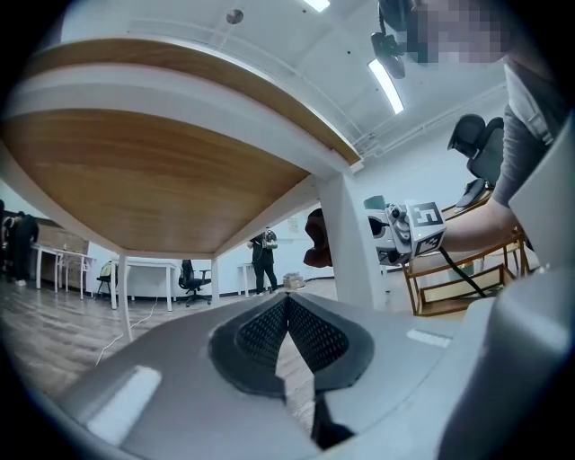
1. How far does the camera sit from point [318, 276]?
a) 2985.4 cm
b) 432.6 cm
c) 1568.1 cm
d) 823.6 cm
b) 432.6 cm
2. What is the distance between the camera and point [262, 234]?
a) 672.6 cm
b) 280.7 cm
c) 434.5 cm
b) 280.7 cm
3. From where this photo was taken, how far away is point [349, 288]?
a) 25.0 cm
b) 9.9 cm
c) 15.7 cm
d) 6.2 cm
c) 15.7 cm
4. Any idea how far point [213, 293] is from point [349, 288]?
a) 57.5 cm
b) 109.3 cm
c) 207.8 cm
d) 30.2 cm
b) 109.3 cm
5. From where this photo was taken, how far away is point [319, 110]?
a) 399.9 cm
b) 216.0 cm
b) 216.0 cm
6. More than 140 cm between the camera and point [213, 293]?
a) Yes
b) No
b) No
